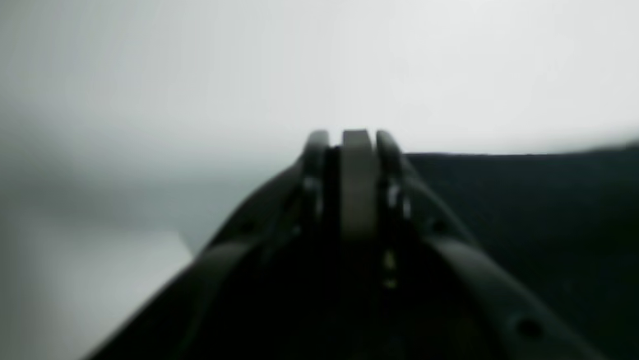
Input: i need the depth for the spot at (163, 100)
(Unit: mm)
Output: 283
Input: What's the range from the camera to the spot at (143, 131) in mm?
Output: 277
Input: Estimate depth: the spot at (578, 16). (Unit: mm)
Output: 306
Input: Need depth of the spot at (51, 211) from the camera. (Unit: mm)
Output: 261
Input: From the spot at (531, 97), how far is the spot at (163, 100) in mm?
Output: 237
